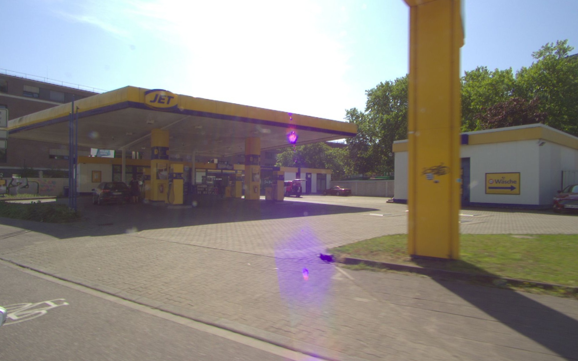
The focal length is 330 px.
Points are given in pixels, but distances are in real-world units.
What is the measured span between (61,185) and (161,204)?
69.0 ft

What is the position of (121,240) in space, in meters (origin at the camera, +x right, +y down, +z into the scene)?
(-4.60, 1.58, 9.03)

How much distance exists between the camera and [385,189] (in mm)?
40415

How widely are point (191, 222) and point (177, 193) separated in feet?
19.7

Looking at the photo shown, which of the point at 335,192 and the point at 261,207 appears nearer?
the point at 261,207

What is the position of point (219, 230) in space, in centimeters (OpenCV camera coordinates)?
(-232, 159, 1089)

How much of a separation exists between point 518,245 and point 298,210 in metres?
11.7

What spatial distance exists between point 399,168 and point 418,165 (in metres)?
19.2

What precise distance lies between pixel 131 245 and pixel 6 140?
976 cm

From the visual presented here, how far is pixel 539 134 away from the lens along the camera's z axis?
17126 millimetres

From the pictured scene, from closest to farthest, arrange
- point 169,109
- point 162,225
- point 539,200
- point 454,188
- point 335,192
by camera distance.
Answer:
point 454,188
point 162,225
point 169,109
point 539,200
point 335,192

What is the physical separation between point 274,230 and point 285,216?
391cm

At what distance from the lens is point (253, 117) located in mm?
17976

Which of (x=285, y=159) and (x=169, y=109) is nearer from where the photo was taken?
(x=169, y=109)

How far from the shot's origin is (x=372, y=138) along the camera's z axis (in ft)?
201

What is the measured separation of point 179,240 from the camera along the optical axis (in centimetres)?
901

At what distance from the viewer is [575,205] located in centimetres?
1482

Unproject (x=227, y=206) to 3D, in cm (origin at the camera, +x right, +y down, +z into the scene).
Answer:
(-369, 148, 1952)

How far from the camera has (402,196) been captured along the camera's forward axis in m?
23.9

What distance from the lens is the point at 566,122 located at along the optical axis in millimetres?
32530

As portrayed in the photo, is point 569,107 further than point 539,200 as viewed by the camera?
Yes

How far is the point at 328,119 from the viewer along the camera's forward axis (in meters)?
21.4

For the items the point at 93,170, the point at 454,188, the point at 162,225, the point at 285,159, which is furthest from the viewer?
the point at 285,159
